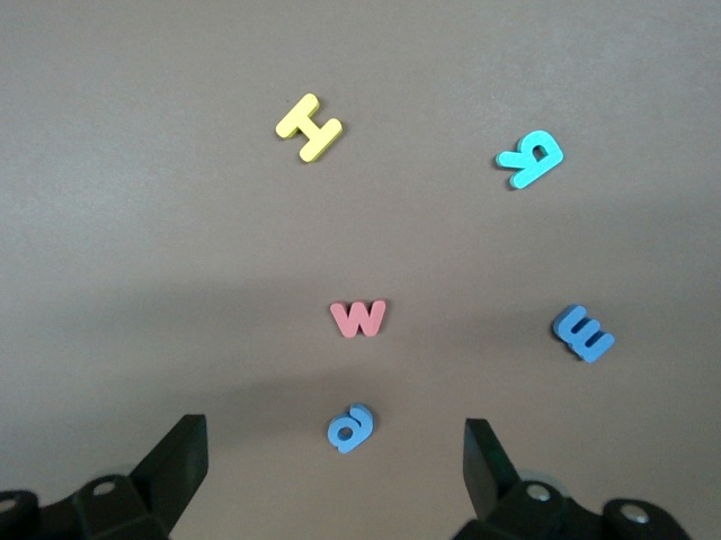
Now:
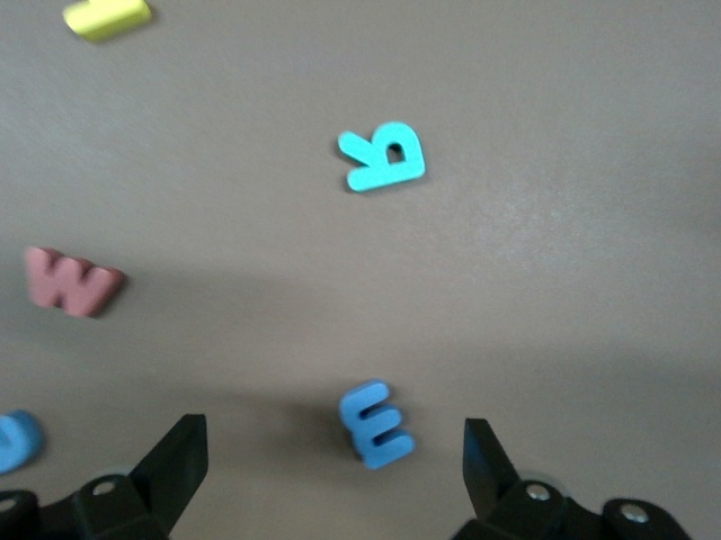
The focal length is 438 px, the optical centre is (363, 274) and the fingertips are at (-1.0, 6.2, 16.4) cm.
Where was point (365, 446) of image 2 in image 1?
[582, 349]
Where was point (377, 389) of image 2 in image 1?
[578, 310]
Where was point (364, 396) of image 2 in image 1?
[571, 318]
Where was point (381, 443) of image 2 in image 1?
[592, 344]
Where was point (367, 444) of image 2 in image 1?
[583, 347]
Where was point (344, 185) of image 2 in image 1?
[510, 186]
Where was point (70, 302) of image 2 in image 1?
[365, 328]
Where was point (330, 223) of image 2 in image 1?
[508, 214]
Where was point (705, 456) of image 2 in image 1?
out of view
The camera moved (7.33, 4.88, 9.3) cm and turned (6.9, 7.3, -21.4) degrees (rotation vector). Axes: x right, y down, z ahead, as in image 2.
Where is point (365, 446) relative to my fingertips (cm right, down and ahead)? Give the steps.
Same point in image 1: (582, 349)
Lens distortion: small
Without the rotation = (582, 349) rotated by (-6.9, -7.3, 21.4) degrees = (473, 463)
Parallax in x = 473 - 365 = 108 px
Pixels from centre = 473 - 363 = 110 px
Depth = (focal length * move right - pixels from centre * move ahead) / parallax = (438 * 7.33 - 110 * 9.3) / 108 = (3210.54 - 1023) / 108 = 2187.54 / 108 = 20.3 cm
Right of the camera = (x - centre x) * depth / focal length = (365 - 363) * 20.3 / 438 = 0.1 cm
Down from the camera = (y - centre y) * depth / focal length = (446 - 274) * 20.3 / 438 = 8.0 cm
Offset = (right, down, depth) - fingertips = (0.1, 8.0, 20.3) - (-1.0, 6.2, 16.4) = (1.1, 1.8, 3.9) cm
Between the fingers? no
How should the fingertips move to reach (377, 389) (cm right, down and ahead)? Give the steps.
Same point in image 1: (578, 310)
Lens distortion: small
Without the rotation = (578, 310) rotated by (-6.9, -7.3, 21.4) degrees = (482, 424)
Parallax in x = 482 - 377 = 105 px
Pixels from centre = 482 - 363 = 119 px
Depth = (focal length * move right - pixels from centre * move ahead) / parallax = (438 * 7.33 - 119 * 9.3) / 105 = (3210.54 - 1106.7) / 105 = 2103.84 / 105 = 20.0 cm
Right of the camera = (x - centre x) * depth / focal length = (377 - 363) * 20.0 / 438 = 0.6 cm
Down from the camera = (y - centre y) * depth / focal length = (389 - 274) * 20.0 / 438 = 5.3 cm
Offset = (right, down, depth) - fingertips = (0.6, 5.3, 20.0) - (-1.0, 6.2, 16.4) = (1.6, -0.9, 3.6) cm
Between the fingers? no
